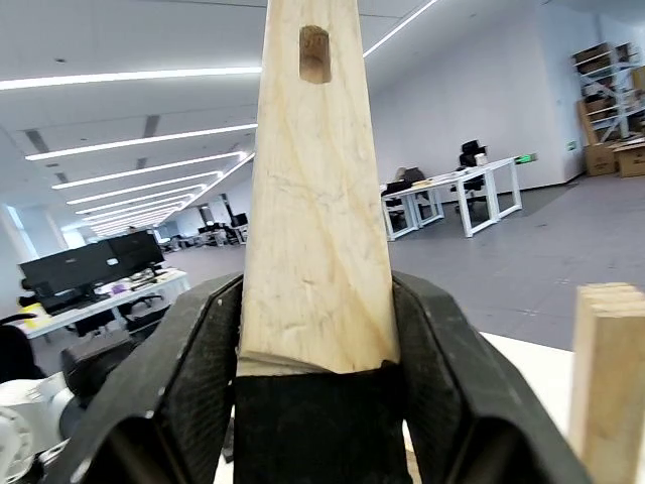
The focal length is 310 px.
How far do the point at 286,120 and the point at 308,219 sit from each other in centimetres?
3.0

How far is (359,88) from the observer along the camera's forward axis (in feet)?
0.307

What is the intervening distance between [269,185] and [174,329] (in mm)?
43

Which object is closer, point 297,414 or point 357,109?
point 297,414

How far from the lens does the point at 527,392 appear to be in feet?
0.172

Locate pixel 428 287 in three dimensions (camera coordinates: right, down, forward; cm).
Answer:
(2.7, 0.6, 7.4)

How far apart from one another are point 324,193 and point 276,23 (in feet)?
0.189

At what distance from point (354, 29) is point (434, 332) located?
0.320 ft

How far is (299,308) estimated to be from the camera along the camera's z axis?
7.4 centimetres

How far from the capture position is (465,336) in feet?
0.198

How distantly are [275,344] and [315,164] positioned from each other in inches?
1.93

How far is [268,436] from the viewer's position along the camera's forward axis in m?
0.068

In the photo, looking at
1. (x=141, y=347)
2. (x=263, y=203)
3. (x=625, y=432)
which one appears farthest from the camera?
(x=625, y=432)

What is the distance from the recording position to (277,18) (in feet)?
0.312

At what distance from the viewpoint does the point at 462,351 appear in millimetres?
57

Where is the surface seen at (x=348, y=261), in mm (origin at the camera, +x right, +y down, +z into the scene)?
(7, 0, 79)

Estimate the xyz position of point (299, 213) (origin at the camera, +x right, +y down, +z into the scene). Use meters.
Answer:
(-0.005, -0.013, 0.081)

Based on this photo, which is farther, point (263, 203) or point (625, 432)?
point (625, 432)

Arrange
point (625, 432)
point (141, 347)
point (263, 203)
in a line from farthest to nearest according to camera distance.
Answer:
point (625, 432)
point (263, 203)
point (141, 347)

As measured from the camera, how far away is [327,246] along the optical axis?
0.079m

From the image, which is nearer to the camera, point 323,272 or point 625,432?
point 323,272

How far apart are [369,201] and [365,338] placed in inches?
1.46

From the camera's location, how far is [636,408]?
0.416 ft
